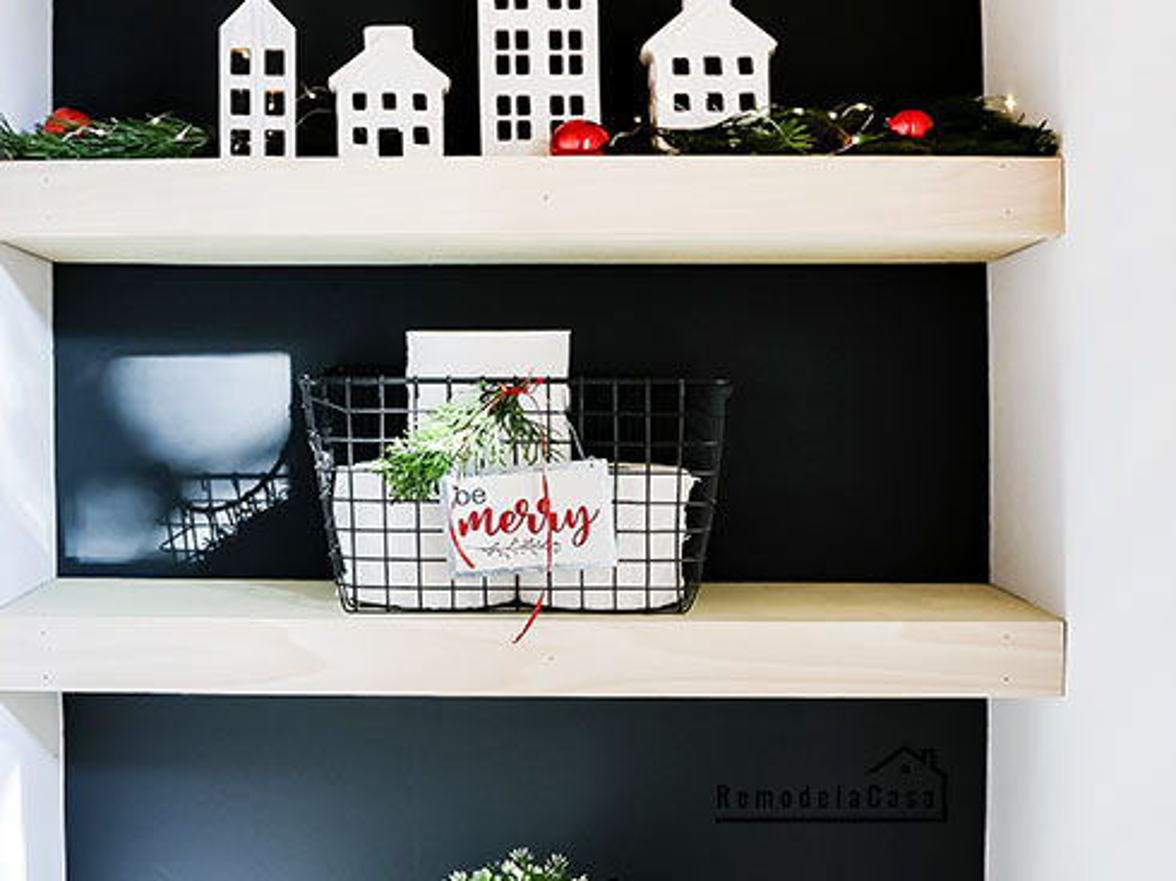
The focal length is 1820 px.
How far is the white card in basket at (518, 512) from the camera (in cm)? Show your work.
Opposite edges: (443, 526), (614, 512)
Physical span: about 13.7 cm
Span in pixels = sqrt((614 - 443)^2 + (526 - 512)^2) = 172 px
Depth = focal length * physical span / span in pixels = 1820 * 13.7 / 172 = 145.0 cm
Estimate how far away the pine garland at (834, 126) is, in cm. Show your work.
Opposite edges: (656, 133), (1055, 133)
Physical span: about 31.8 cm
Span in pixels = 1055 - 656 = 399 px
Depth = focal length * physical span / span in pixels = 1820 * 31.8 / 399 = 145.1 cm
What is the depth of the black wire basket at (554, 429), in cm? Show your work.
Opposite edges: (315, 486), (718, 486)
Physical span: about 33.0 cm
Span in pixels = 718 - 315 = 403 px
Depth = focal length * physical span / span in pixels = 1820 * 33.0 / 403 = 149.0 cm
